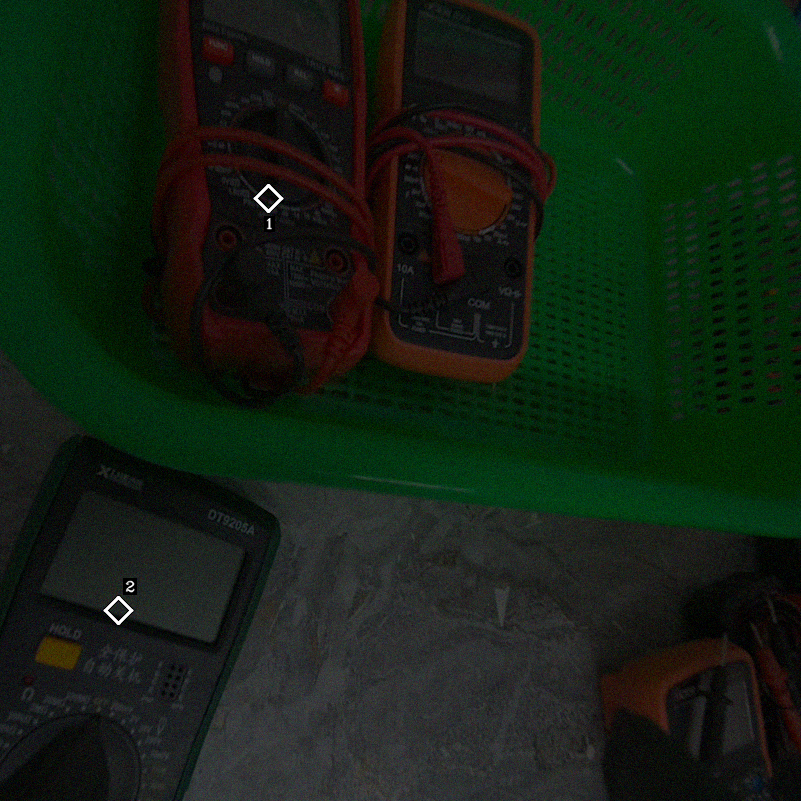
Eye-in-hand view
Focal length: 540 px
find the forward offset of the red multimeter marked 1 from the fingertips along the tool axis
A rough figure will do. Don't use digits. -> Fourteen centimetres.
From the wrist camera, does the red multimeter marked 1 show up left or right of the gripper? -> Left.
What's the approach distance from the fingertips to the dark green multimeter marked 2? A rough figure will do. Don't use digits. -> Eight centimetres.
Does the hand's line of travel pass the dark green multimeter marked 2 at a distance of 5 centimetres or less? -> No.
